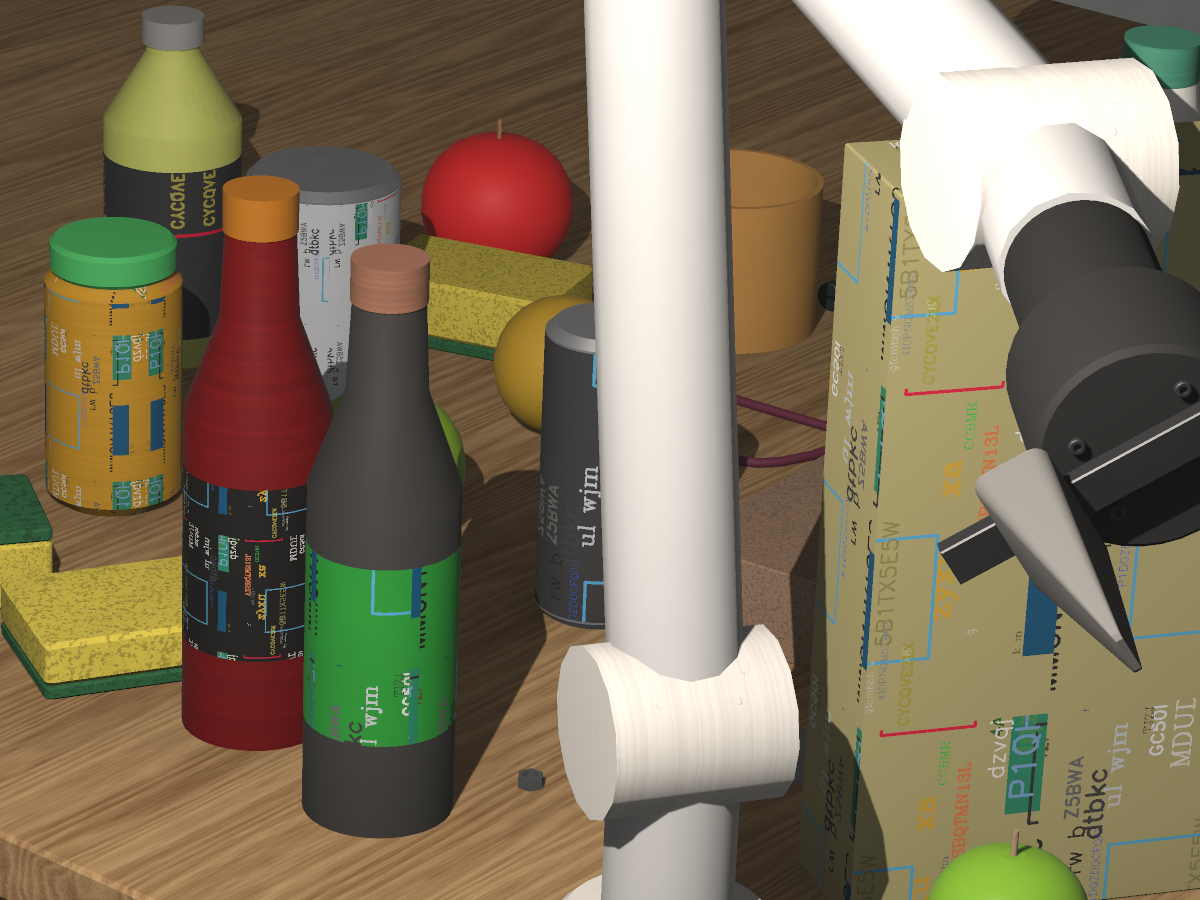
### How distant is the nut seen at (530, 779) from the surface at (411, 544)?
[A] 0.4 feet [B] 0.7 feet
A

### Given the bottle seen at (176, 158) and the nut seen at (530, 779), return the one farther from the camera.
[A] the nut [B] the bottle
B

### I need the actual distance from the surface at (166, 505) to the bottle seen at (176, 158), not the on-screen one.
[A] 0.6 feet [B] 2.9 feet [C] 1.4 feet [D] 6.0 feet
A

### At what distance from the camera does the surface at (1062, 447) appear?
[A] 4.2 feet [B] 2.3 feet [C] 7.5 feet [D] 1.3 feet
A

### Looking at this photo, would you say the surface at (217, 558) is nearer to the camera than the surface at (154, 37)?
[A] No [B] Yes
B

### How far away does the surface at (411, 544) sit from the point where this was shot?
[A] 2.6 feet [B] 25.8 feet [C] 12.0 feet [D] 5.6 feet
D

### Between the surface at (1086, 30) and the surface at (217, 558), what's the distance?
[A] 11.7 feet [B] 21.0 feet [C] 3.7 feet [D] 6.6 feet
C

### Distance, the surface at (154, 37) to the surface at (1062, 447)?
[A] 1.6 feet [B] 3.2 feet [C] 0.8 feet [D] 0.4 feet
B

